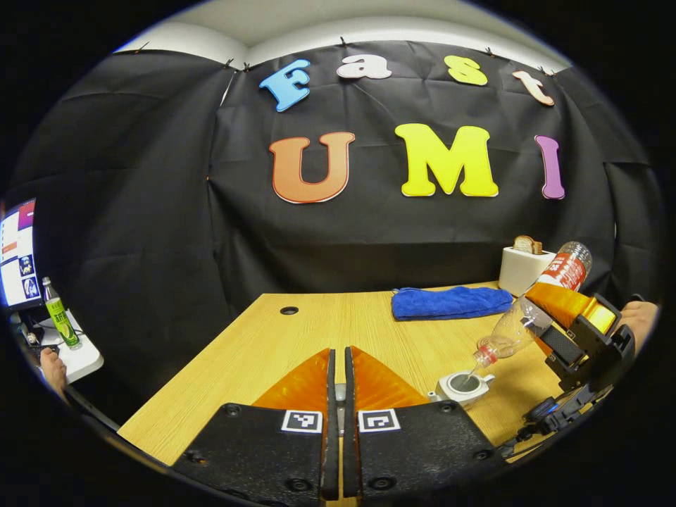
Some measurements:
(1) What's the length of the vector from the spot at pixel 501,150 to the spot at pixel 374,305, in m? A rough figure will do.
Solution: 0.73 meters
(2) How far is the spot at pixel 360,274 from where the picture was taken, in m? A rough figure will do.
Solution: 0.71 meters
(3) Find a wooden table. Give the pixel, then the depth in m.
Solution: 287,351, 0.38 meters
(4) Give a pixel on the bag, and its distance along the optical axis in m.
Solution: no bag in this image
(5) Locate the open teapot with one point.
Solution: 462,386
